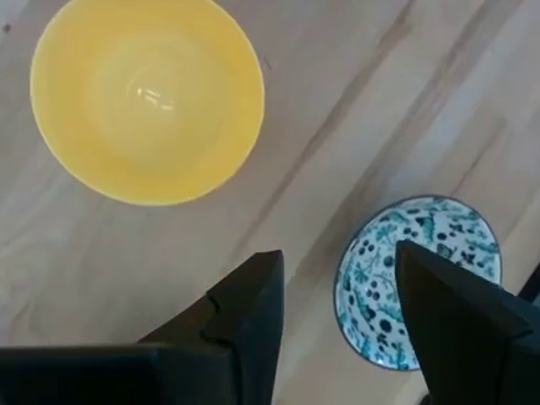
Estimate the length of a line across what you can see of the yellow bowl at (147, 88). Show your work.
Actual size ≈ 11.6 cm
Edge pixels: (30, 91), (263, 91)
Size in the image = 263 - 30 = 233 px
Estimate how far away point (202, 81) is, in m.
0.26
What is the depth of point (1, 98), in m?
0.23
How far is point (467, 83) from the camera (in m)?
0.30
